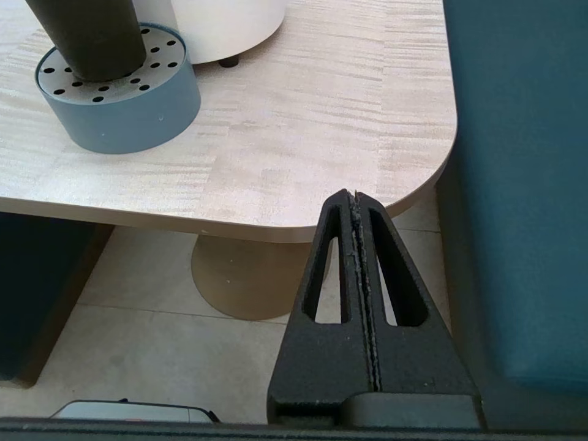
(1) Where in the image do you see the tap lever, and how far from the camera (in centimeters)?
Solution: Not in view.
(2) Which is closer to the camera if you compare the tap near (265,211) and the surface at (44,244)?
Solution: No tap in this image.
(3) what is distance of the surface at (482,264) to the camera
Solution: 61.3 cm.
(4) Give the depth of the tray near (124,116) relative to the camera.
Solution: 30.8 cm.
